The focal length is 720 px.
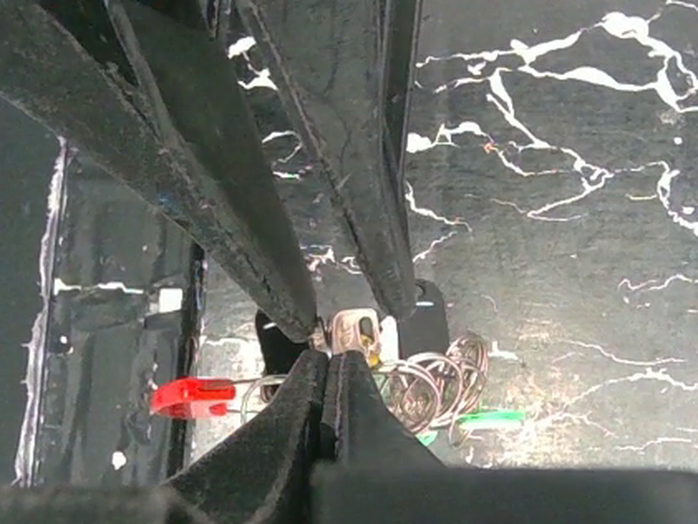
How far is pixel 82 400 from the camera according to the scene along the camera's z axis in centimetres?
32.4

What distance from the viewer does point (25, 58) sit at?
97 millimetres

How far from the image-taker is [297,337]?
0.494 ft

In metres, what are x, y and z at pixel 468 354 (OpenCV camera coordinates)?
(0.052, 0.040, 0.309)

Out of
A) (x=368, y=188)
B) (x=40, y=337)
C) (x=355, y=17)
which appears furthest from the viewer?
(x=40, y=337)

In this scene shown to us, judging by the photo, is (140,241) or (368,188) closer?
(368,188)

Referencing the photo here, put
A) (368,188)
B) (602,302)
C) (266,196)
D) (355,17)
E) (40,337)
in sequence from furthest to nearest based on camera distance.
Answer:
(40,337) → (602,302) → (266,196) → (368,188) → (355,17)

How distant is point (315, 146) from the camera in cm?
11.4

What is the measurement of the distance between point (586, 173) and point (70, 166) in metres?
0.237

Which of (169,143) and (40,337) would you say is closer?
(169,143)

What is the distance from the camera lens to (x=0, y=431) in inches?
12.73

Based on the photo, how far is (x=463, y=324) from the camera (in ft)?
1.027

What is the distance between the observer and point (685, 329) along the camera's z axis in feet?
0.997

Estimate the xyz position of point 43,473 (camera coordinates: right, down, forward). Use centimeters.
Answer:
(-13.6, 9.5, 32.1)

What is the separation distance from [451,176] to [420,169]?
0.047 feet

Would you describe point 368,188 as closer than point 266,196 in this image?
Yes

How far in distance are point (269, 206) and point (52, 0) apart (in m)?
0.061

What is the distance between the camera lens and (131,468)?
31.9 centimetres

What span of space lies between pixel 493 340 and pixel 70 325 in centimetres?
19.1

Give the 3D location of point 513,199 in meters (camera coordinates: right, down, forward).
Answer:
(0.073, -0.028, 0.319)

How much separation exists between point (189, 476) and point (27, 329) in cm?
27.8

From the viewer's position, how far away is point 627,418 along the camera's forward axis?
30.1cm

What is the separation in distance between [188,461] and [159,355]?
1.92 inches
